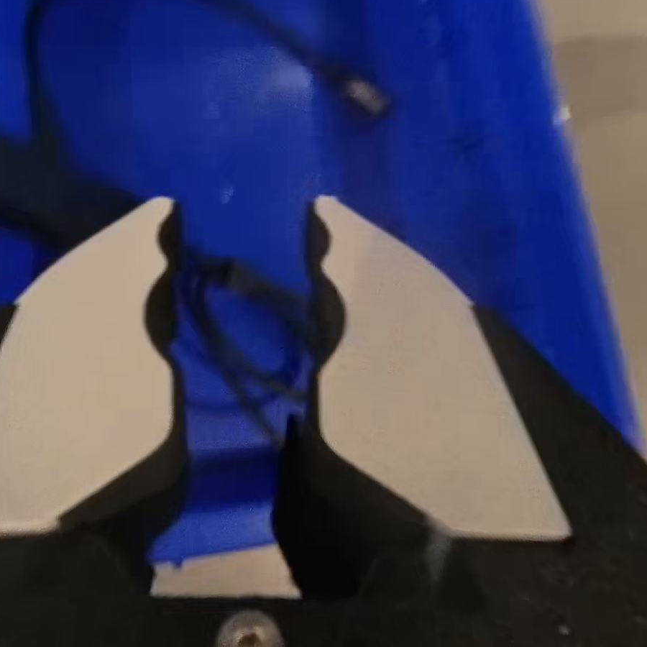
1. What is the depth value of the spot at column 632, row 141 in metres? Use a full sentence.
The range from the camera to the spot at column 632, row 141 is 0.358 m.
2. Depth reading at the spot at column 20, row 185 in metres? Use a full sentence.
From where the picture was taken, the spot at column 20, row 185 is about 0.152 m away.
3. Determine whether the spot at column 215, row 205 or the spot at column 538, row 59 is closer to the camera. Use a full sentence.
From the camera's viewpoint, the closer of the spot at column 215, row 205 and the spot at column 538, row 59 is the spot at column 538, row 59.
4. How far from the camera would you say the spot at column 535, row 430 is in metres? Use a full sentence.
Along the camera's viewing axis, the spot at column 535, row 430 is 0.081 m out.
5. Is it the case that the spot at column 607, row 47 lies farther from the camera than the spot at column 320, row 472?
yes
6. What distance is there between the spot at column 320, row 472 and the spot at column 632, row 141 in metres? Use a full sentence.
The actual distance between the spot at column 320, row 472 and the spot at column 632, row 141 is close to 0.359 m.
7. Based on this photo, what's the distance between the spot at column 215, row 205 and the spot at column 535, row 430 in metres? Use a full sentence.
From the spot at column 215, row 205 to the spot at column 535, row 430 it is 0.216 m.
